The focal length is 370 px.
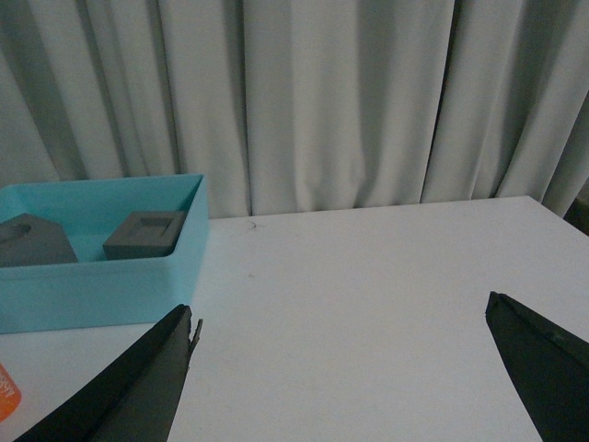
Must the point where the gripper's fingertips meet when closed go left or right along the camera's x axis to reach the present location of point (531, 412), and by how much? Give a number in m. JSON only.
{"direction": "right", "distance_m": 0.048}

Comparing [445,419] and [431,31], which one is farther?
[431,31]

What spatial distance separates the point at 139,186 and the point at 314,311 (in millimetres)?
356

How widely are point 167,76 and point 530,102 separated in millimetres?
602

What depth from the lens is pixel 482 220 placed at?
663 mm

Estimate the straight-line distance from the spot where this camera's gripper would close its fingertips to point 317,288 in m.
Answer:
0.421

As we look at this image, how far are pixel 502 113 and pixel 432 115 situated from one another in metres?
0.145

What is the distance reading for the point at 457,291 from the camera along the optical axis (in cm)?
50.4

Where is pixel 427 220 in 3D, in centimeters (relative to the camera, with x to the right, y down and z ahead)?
(24.2, -0.9, 66.7)

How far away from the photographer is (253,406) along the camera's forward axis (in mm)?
365

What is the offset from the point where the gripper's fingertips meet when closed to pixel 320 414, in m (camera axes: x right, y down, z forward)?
(0.017, 0.162, 0.255)

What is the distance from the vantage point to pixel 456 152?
65.0 cm

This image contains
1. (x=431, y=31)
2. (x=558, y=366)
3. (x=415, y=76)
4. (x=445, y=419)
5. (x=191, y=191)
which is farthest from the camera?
(x=191, y=191)

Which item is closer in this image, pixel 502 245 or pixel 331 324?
pixel 331 324

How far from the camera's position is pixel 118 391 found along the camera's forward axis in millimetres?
68

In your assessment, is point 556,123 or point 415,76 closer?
point 415,76

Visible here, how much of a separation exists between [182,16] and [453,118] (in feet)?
1.456

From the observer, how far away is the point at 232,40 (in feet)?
1.744

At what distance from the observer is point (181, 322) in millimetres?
93

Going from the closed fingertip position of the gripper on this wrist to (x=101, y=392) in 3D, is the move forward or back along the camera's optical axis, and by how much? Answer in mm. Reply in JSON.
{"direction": "back", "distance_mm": 33}

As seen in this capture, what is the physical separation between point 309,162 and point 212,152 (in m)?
0.168

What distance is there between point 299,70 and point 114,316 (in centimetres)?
42.3

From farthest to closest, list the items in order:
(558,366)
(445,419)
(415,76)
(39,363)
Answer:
(415,76), (39,363), (445,419), (558,366)

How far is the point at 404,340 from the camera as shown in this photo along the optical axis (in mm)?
433

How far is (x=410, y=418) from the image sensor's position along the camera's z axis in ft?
1.148

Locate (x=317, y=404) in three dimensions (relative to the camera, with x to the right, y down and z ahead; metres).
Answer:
(0.022, 0.179, 0.365)

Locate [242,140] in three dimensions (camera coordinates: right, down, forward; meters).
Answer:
(-0.088, -0.143, 0.614)
